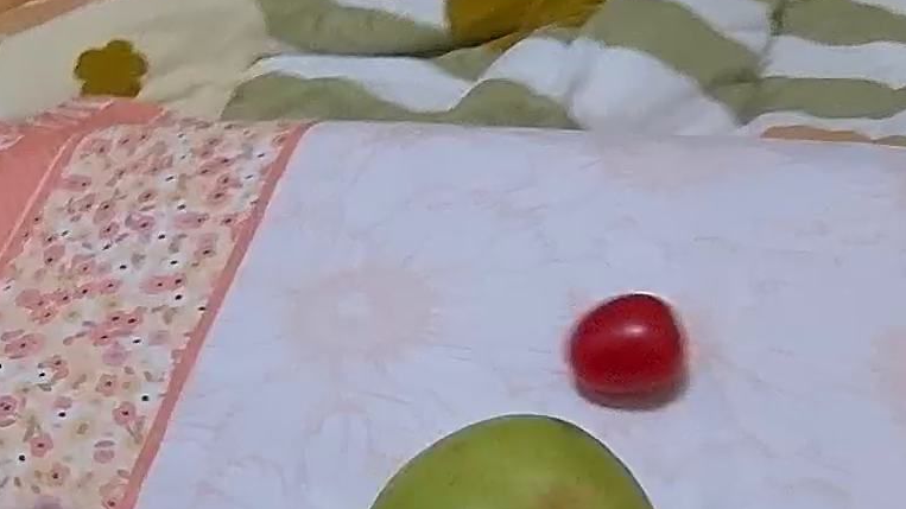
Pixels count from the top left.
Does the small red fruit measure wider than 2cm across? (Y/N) Y
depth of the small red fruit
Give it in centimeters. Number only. 25.4
